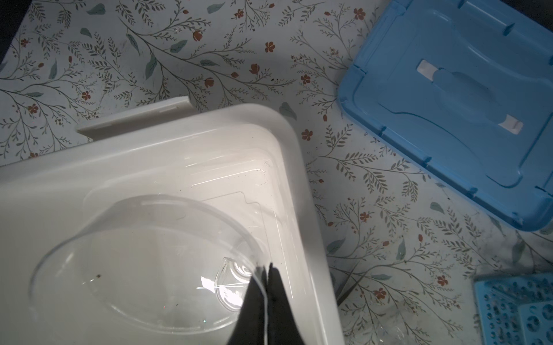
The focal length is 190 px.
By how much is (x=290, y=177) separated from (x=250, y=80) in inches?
8.99

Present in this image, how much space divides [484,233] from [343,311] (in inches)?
9.07

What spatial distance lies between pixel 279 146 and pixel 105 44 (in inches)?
14.76

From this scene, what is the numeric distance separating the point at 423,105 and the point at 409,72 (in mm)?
51

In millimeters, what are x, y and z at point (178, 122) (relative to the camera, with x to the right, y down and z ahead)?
(-59, -28, 130)

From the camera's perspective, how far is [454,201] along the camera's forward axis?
0.285 metres

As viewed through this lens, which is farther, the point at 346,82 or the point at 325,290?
the point at 346,82

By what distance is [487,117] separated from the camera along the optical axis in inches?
11.08

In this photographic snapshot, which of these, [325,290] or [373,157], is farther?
[373,157]

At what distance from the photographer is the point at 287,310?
0.067 meters

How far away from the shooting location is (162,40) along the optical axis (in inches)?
12.32

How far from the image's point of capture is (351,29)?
0.301 metres

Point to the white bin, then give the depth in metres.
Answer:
(296, 167), 0.125 metres

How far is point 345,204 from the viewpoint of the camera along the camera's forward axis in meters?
0.291

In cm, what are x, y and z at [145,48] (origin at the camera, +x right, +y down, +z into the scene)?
(-19.5, -18.2, 31.4)

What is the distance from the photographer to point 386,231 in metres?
0.287

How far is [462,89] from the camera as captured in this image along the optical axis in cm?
28.4

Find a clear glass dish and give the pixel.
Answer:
(134, 254)
